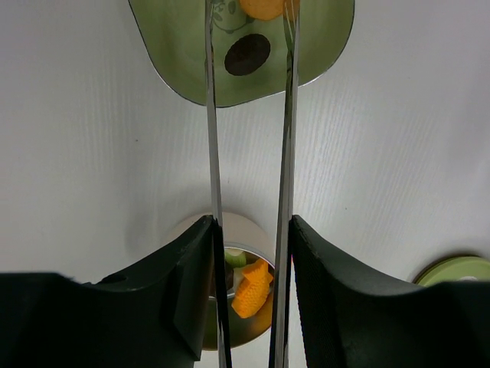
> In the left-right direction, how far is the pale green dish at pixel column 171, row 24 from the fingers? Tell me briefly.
From here, 58mm left.
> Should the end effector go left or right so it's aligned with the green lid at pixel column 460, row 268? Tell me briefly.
My answer: right.
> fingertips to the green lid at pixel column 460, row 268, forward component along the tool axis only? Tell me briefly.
Something like 67mm.
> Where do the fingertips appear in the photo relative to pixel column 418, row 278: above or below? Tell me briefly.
In the photo, the fingertips are above pixel column 418, row 278.
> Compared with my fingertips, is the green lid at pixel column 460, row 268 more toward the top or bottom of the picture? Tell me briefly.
The green lid at pixel column 460, row 268 is nearer the bottom of the picture than the fingertips.
